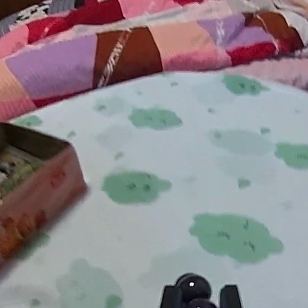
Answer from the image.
**Tell me the distance from the viewpoint to point (49, 245). No need to be exact. Tell me briefly.**
The depth of point (49, 245) is 10 in.

**Tell me the distance from the viewpoint to point (10, 108). No need to be exact. Tell me briefly.**
The depth of point (10, 108) is 32 in.

**Tell me the distance from the viewpoint to point (11, 14). No need to be exact. Tell me briefly.**
The depth of point (11, 14) is 112 in.

**Tell me the distance from the viewpoint to point (208, 277). No need to be exact. Tell me briefly.**
The depth of point (208, 277) is 8 in.

**Tell me the distance from the viewpoint to point (272, 46). No need to be exact. Tell me briefly.**
The depth of point (272, 46) is 38 in.

**Tell me the distance from the viewpoint to point (144, 87). No need to be exact. Tell me briefly.**
The depth of point (144, 87) is 19 in.

